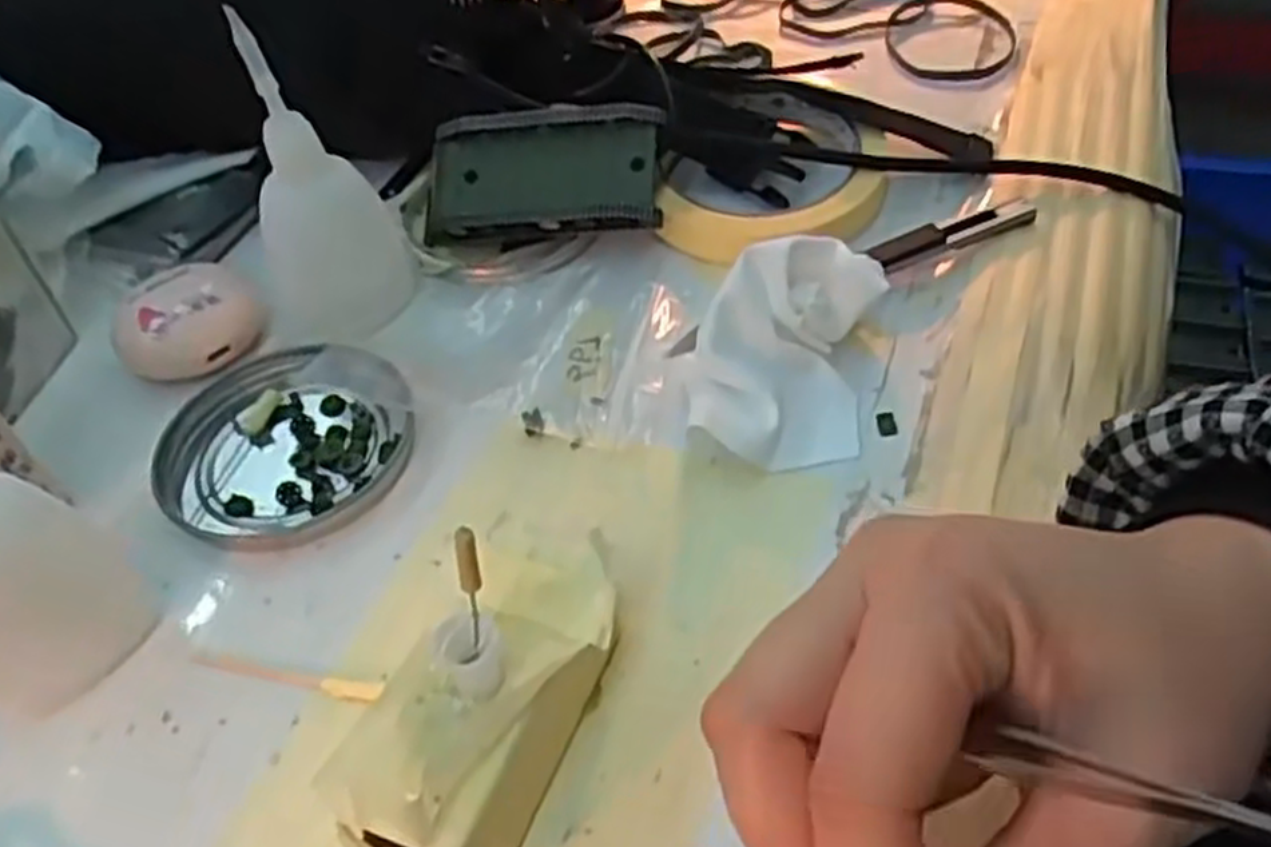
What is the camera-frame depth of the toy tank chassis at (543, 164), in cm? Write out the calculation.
Edges: (429, 183), (660, 167)
Physical size across the view ≈ 8.6 cm
Size in pixels = √((660 - 429)² + (183 - 167)²) = 232 px
Focal length ≈ 1050 px
Depth = focal length × physical size / size in pixels = 1050 × 8.6 / 232 = 38.9 cm
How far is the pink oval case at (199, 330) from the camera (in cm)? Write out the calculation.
Edges: (112, 324), (267, 324)
Physical size across the view ≈ 5.4 cm
Size in pixels = 267 - 112 = 155 px
Depth = focal length × physical size / size in pixels = 1050 × 5.4 / 155 = 36.6 cm
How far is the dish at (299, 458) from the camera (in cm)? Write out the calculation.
Edges: (154, 448), (413, 448)
Physical size across the view ≈ 8.3 cm
Size in pixels = 413 - 154 = 259 px
Depth = focal length × physical size / size in pixels = 1050 × 8.3 / 259 = 33.6 cm
